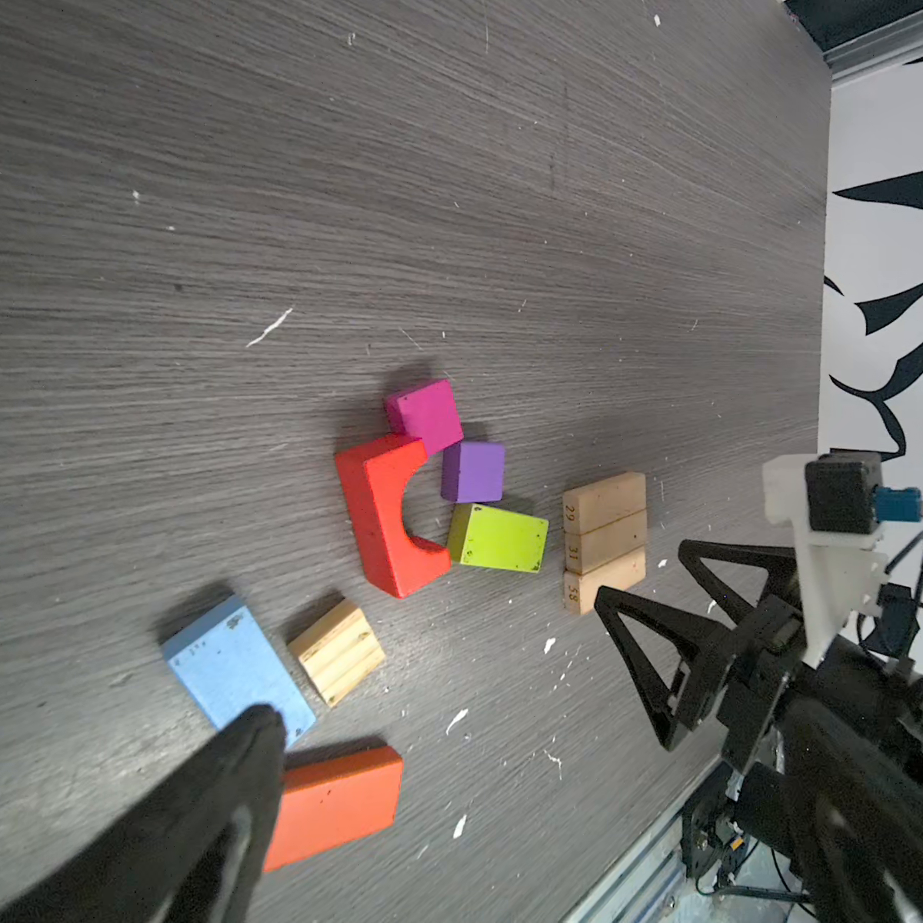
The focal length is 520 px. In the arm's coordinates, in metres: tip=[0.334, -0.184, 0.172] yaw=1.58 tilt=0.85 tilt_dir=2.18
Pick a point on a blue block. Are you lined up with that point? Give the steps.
Blue block: at (228, 668)
Where the gripper would land, going straight down: (251, 567)
Error right in the picture ≈ -0.012 m
Error up in the picture ≈ -0.031 m
Picture right, in the arm's axes = (cos(yaw), sin(yaw)) = (cos(1.58), sin(1.58)) = (-0.009, 1.000)
Picture up, in the arm's axes = (-sin(yaw), cos(yaw)) = (-1.000, -0.009)
Move = error right * picture right + error up * picture up = -0.012 * (-0.009, 1.000) + (-0.031) * (-1.000, -0.009) = (0.031, -0.012) m
New position = tip + move = (0.334, -0.184) + (0.031, -0.012) = (0.365, -0.196) m
Distance to move = sqrt(0.031^2 + (-0.012)^2) = 0.033 m
Lined up (within 0.02 m)? 0.033 >= 0.02, so no
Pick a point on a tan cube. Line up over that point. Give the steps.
Tan cube: at (336, 651)
Where the gripper would land, going straight down: (251, 567)
Error right in the picture ≈ 0.030 m
Error up in the picture ≈ -0.037 m
Picture right, in the arm's axes = (cos(yaw), sin(yaw)) = (cos(1.58), sin(1.58)) = (-0.009, 1.000)
Picture up, in the arm's axes = (-sin(yaw), cos(yaw)) = (-1.000, -0.009)
Move = error right * picture right + error up * picture up = 0.030 * (-0.009, 1.000) + (-0.037) * (-1.000, -0.009) = (0.037, 0.030) m
New position = tip + move = (0.334, -0.184) + (0.037, 0.030) = (0.371, -0.154) m
Distance to move = sqrt(0.037^2 + 0.030^2) = 0.048 m
Lined up before moving (within 0.02 m)? 0.048 >= 0.02, so no
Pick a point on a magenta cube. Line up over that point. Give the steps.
Magenta cube: at (424, 408)
Where the gripper would land, going straight down: (251, 567)
Error right in the picture ≈ 0.071 m
Error up in the picture ≈ 0.061 m
Picture right, in the arm's axes = (cos(yaw), sin(yaw)) = (cos(1.58), sin(1.58)) = (-0.009, 1.000)
Picture up, in the arm's axes = (-sin(yaw), cos(yaw)) = (-1.000, -0.009)
Move = error right * picture right + error up * picture up = 0.071 * (-0.009, 1.000) + 0.061 * (-1.000, -0.009) = (-0.062, 0.070) m
New position = tip + move = (0.334, -0.184) + (-0.062, 0.070) = (0.272, -0.114) m
Distance to move = sqrt((-0.062)^2 + 0.070^2) = 0.094 m
Lined up before moving (within 0.02 m)? 0.094 >= 0.02, so no
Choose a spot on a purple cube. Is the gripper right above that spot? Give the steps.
Purple cube: at (470, 459)
Where the gripper would land, going straight down: (251, 567)
Error right in the picture ≈ 0.099 m
Error up in the picture ≈ 0.037 m
Picture right, in the arm's axes = (cos(yaw), sin(yaw)) = (cos(1.58), sin(1.58)) = (-0.009, 1.000)
Picture up, in the arm's axes = (-sin(yaw), cos(yaw)) = (-1.000, -0.009)
Move = error right * picture right + error up * picture up = 0.099 * (-0.009, 1.000) + 0.037 * (-1.000, -0.009) = (-0.038, 0.099) m
New position = tip + move = (0.334, -0.184) + (-0.038, 0.099) = (0.296, -0.085) m
Distance to move = sqrt((-0.038)^2 + 0.099^2) = 0.106 m
Lined up (within 0.02 m)? 0.106 >= 0.02, so no
